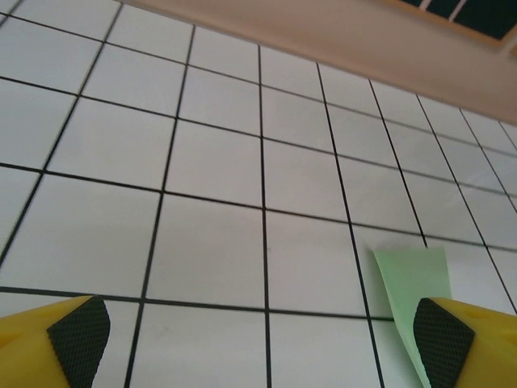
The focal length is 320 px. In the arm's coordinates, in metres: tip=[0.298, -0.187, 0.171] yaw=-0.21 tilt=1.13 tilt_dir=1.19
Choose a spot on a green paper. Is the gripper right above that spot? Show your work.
Green paper: pixel (411, 279)
Going straight down, the gripper lands at: (178, 378)
Error right in the image ≈ 0.227 m
Error up in the image ≈ 0.101 m
Image right, in the arm's axes = (cos(yaw), sin(yaw)) = (cos(-0.21), sin(-0.21)) = (0.978, -0.208)
Image up, in the arm's axes = (-sin(yaw), cos(yaw)) = (0.208, 0.978)
Move = error right × image right + error up × image up = 0.227 × (0.978, -0.208) + 0.101 × (0.208, 0.978) = (0.243, 0.052) m
Target = tip + move = (0.298, -0.187) + (0.243, 0.052) = (0.541, -0.135) m
Distance to move = √(0.243² + 0.052²) = 0.249 m
Lined up (within 0.02 m)? 0.249 ≥ 0.02, so no
